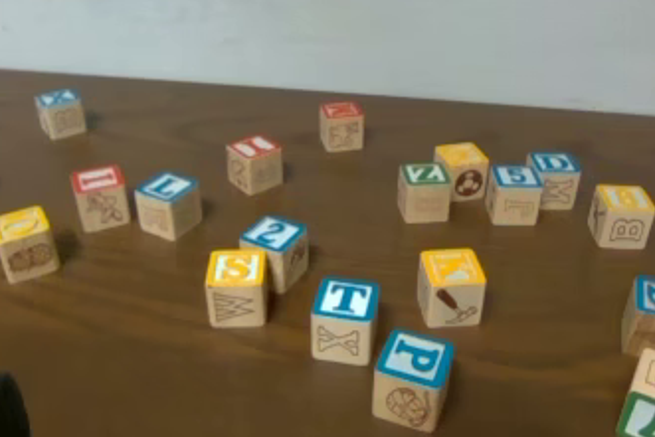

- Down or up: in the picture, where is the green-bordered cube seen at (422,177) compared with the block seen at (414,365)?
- up
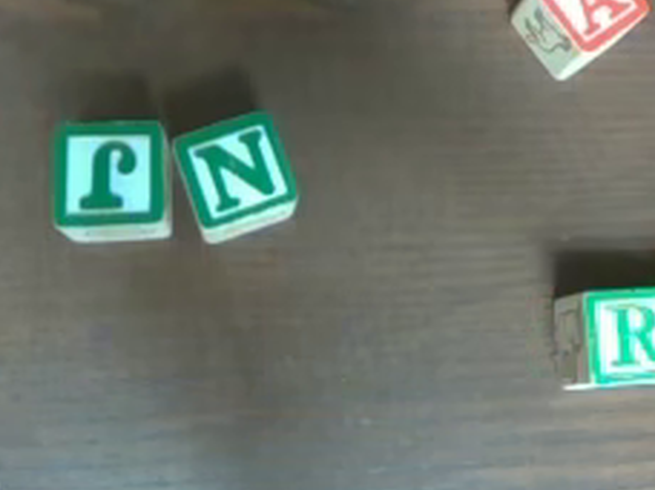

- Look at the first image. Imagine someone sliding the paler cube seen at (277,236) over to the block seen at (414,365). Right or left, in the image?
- right
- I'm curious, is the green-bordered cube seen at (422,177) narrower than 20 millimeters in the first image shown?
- no
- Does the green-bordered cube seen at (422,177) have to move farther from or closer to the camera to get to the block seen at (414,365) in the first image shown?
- closer
